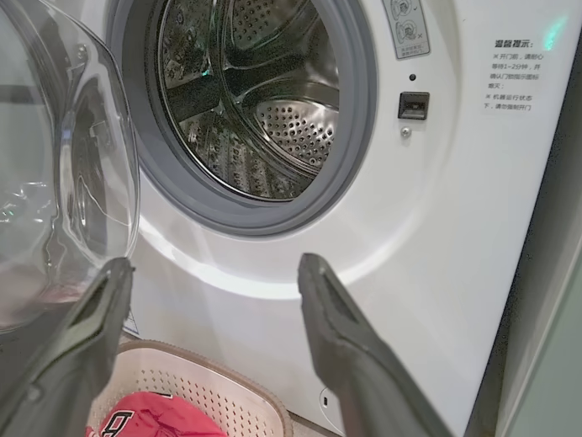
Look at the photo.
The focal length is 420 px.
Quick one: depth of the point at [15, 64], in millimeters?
236 mm
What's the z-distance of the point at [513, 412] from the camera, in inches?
17.8 in
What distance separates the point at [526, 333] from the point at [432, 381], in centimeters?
10.5 cm
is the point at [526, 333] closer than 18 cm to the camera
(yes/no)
No
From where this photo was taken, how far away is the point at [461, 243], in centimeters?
37.7 cm
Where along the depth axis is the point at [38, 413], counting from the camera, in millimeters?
57 mm
